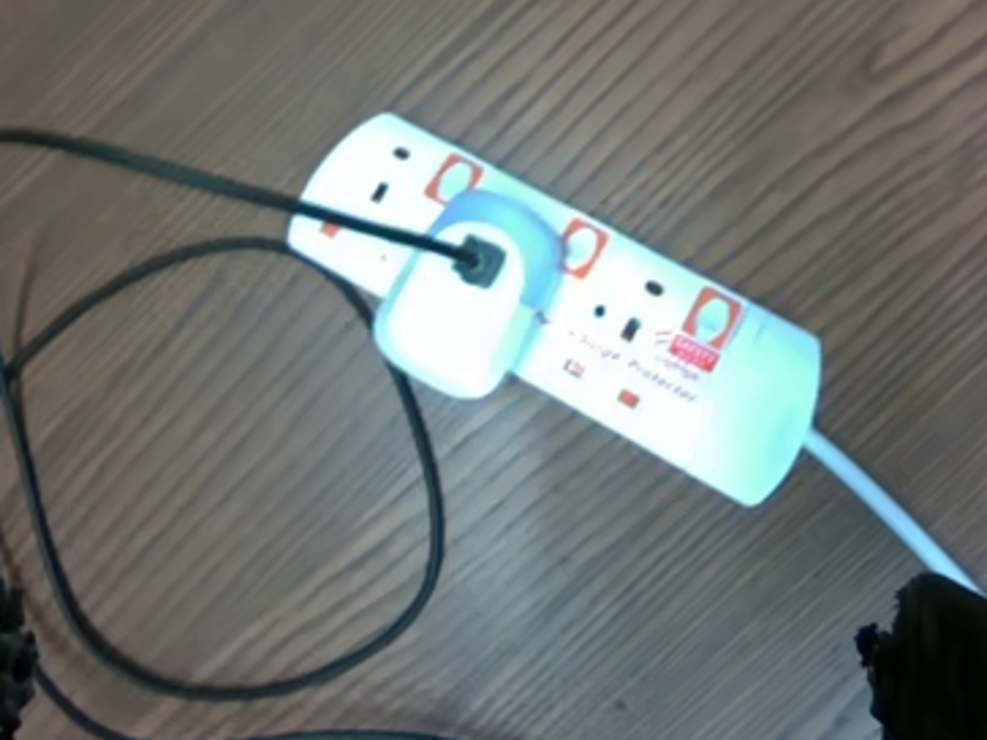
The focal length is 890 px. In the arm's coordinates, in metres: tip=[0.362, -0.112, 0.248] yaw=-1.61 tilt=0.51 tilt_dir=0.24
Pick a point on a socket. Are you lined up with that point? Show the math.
Socket: at (659, 352)
Where the gripper would land: (568, 426)
Error right in the image ≈ 0.033 m
Error up in the image ≈ 0.028 m
Image right, in the arm's axes = (cos(yaw), sin(yaw)) = (cos(-1.61), sin(-1.61)) = (-0.039, -0.999)
Image up, in the arm's axes = (-sin(yaw), cos(yaw)) = (0.999, -0.039)
Move = error right × image right + error up × image up = 0.033 × (-0.039, -0.999) + 0.028 × (0.999, -0.039) = (0.027, -0.034) m
Target = tip + move = (0.362, -0.112) + (0.027, -0.034) = (0.389, -0.146) m
Distance to move = √(0.027² + (-0.034)²) = 0.043 m
Lined up (within 0.02 m)? 0.043 ≥ 0.02, so no
